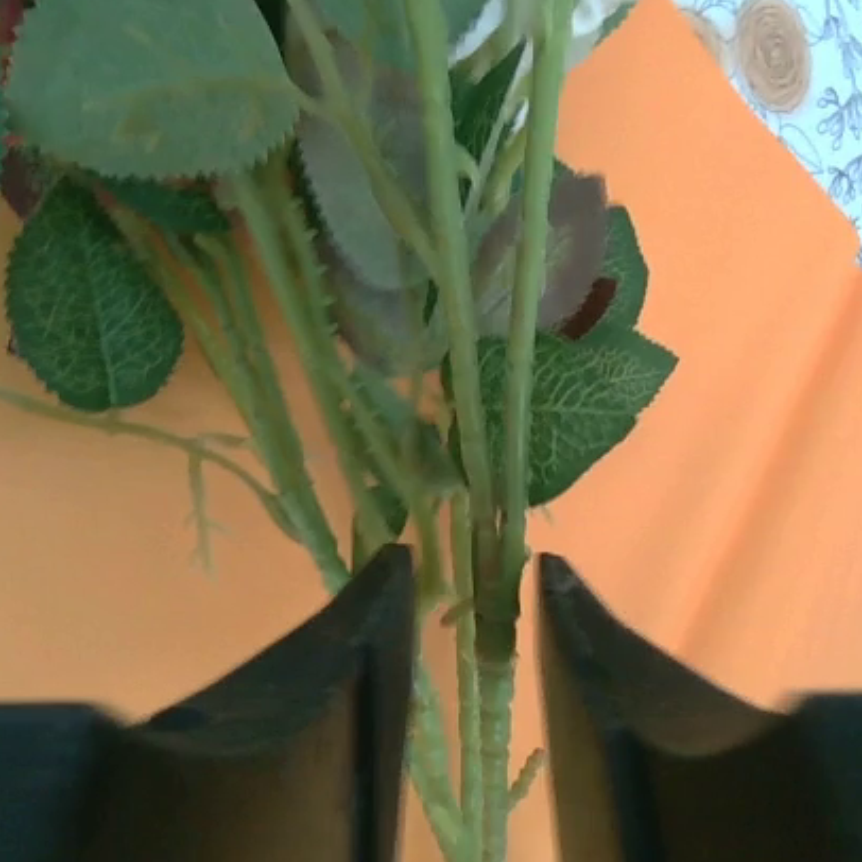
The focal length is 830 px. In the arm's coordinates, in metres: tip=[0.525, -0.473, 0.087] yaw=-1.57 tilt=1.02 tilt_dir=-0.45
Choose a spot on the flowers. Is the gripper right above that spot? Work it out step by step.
Flowers: pixel (145, 66)
Where the gripper would land: (472, 565)
Error right in the image ≈ -0.059 m
Error up in the image ≈ 0.071 m
Image right, in the arm's axes = (cos(yaw), sin(yaw)) = (cos(-1.57), sin(-1.57)) = (0.001, -1.000)
Image up, in the arm's axes = (-sin(yaw), cos(yaw)) = (1.000, 0.001)
Move = error right * image right + error up * image up = -0.059 * (0.001, -1.000) + 0.071 * (1.000, 0.001) = (0.071, 0.059) m
New position = tip + move = (0.525, -0.473) + (0.071, 0.059) = (0.596, -0.414) m
Length of the move = sqrt(0.071^2 + 0.059^2) = 0.092 m
Lined up (within 0.02 m)? 0.092 >= 0.02, so no
